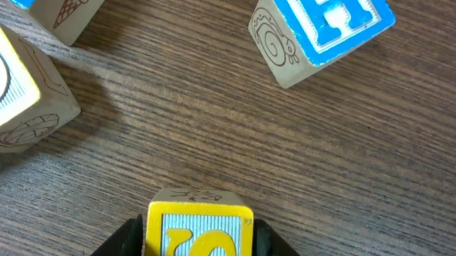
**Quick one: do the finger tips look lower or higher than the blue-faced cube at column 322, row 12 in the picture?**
lower

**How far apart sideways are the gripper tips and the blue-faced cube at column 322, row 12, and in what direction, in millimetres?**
38 to the right

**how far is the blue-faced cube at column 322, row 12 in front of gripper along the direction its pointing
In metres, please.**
0.021

